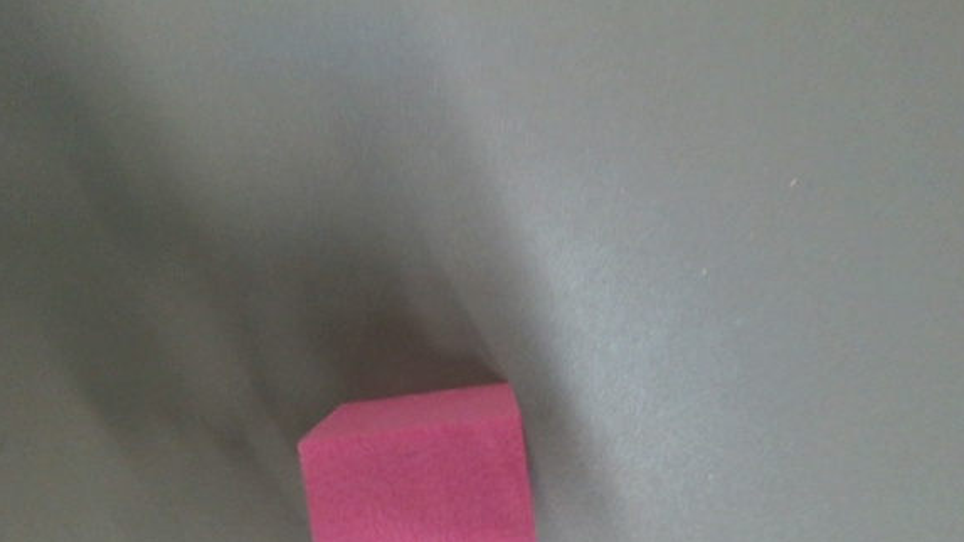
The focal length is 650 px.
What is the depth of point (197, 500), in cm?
23.2
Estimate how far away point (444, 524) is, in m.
0.169
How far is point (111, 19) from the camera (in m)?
0.217
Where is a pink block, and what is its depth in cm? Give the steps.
Pixel: (418, 483)
Opposite edges: (313, 532), (530, 503)
Size in pixels = √((530 − 313)² + (532 − 503)²) = 219 px
Physical size ≈ 5.7 cm
Depth = focal length × physical size / size in pixels = 650 × 5.7 / 219 = 16.9 cm
